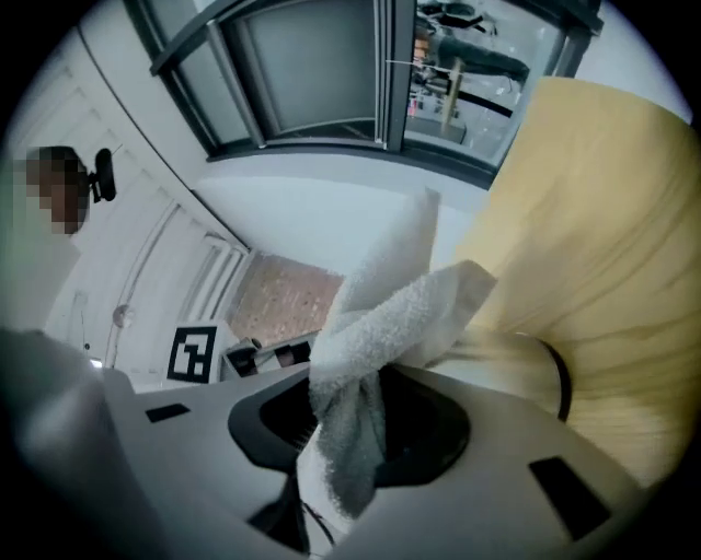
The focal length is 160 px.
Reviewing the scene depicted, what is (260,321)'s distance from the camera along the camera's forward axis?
1626mm

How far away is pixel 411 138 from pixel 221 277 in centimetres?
208.2

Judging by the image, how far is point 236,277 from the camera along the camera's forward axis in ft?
5.68

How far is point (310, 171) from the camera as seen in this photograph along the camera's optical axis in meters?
0.74

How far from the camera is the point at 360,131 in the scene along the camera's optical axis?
0.76m

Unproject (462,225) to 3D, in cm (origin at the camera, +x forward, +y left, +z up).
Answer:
(64.9, -51.3, 25.3)

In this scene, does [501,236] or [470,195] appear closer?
[501,236]

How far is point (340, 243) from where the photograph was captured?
119.9 cm

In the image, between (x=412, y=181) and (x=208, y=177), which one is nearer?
(x=412, y=181)

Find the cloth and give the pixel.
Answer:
(383, 317)

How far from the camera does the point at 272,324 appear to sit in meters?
1.61

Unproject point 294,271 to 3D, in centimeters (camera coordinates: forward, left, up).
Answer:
(180.0, 62.4, 10.6)

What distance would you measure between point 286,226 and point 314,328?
3.174 feet

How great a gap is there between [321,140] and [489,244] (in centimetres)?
94.9

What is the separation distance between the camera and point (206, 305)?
57.08 inches

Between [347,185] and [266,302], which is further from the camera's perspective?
[266,302]

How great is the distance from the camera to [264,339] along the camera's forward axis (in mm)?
1553

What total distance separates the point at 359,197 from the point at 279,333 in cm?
145.8
